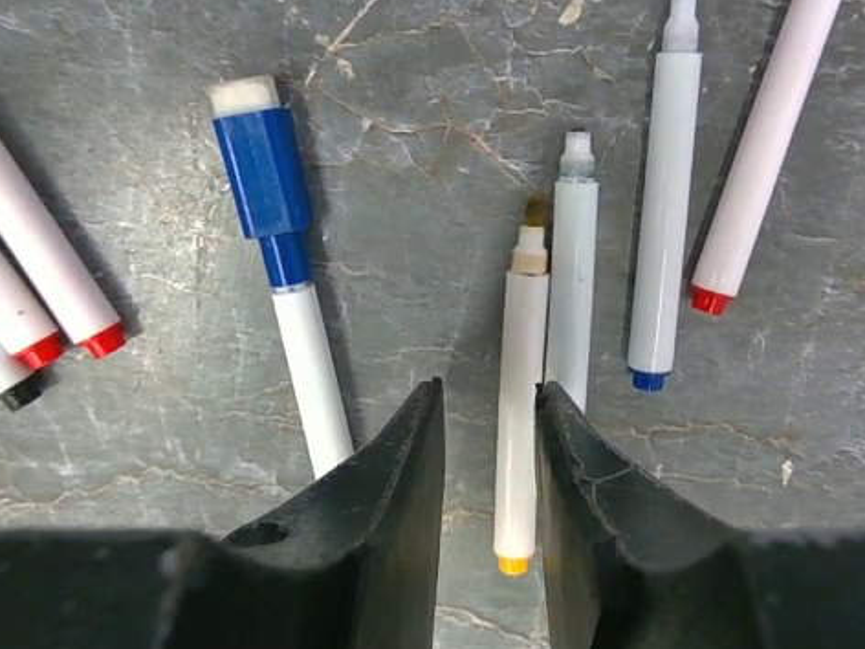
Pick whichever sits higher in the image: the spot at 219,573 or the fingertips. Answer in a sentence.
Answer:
In the image, the fingertips appear higher than the spot at 219,573.
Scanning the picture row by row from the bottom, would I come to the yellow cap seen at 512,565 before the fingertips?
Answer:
Yes.
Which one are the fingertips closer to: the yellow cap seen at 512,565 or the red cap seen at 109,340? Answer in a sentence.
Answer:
Given the yellow cap seen at 512,565 and the red cap seen at 109,340, the closer one to the gripper is the yellow cap.
